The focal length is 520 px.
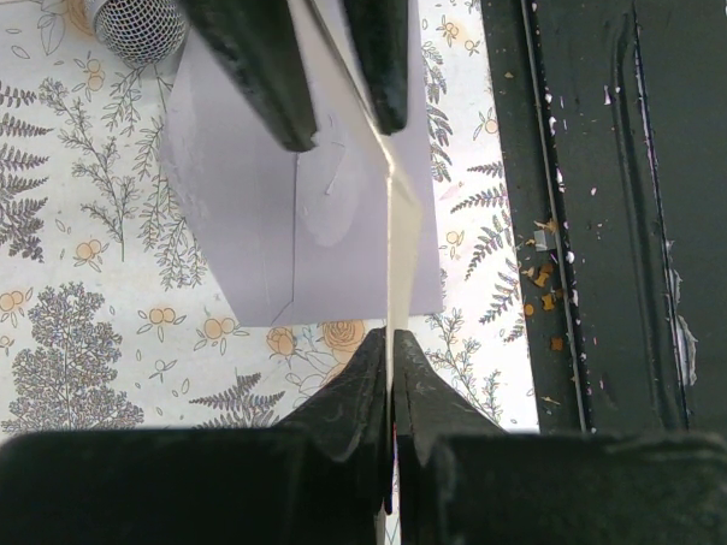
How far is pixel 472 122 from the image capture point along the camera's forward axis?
1.047 feet

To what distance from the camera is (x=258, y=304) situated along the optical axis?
1.089ft

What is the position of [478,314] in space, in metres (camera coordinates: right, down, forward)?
(0.073, 0.027, 0.323)

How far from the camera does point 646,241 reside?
31.2 centimetres

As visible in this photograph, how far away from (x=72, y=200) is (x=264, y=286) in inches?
5.20

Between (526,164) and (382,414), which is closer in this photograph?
(382,414)

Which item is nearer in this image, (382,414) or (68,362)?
(382,414)

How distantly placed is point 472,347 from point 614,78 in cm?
18.9

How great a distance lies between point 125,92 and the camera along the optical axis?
0.33m

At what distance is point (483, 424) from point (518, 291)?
0.25 m

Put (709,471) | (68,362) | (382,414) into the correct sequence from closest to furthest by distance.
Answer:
(709,471) < (382,414) < (68,362)

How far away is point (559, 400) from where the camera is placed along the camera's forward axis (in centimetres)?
32.7

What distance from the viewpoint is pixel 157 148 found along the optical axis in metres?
0.33

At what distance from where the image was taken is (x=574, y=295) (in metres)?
0.32

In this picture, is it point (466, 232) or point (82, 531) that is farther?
point (466, 232)

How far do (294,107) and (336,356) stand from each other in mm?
248

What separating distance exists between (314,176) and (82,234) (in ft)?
0.50

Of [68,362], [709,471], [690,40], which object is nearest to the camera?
[709,471]

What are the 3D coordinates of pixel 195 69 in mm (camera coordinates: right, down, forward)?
(-102, -125, 325)

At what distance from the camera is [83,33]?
13.07 inches

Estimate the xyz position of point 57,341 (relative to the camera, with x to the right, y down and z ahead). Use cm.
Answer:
(-19.4, 4.4, 34.1)

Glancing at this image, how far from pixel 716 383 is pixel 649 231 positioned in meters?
0.11

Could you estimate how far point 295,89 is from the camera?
0.10m
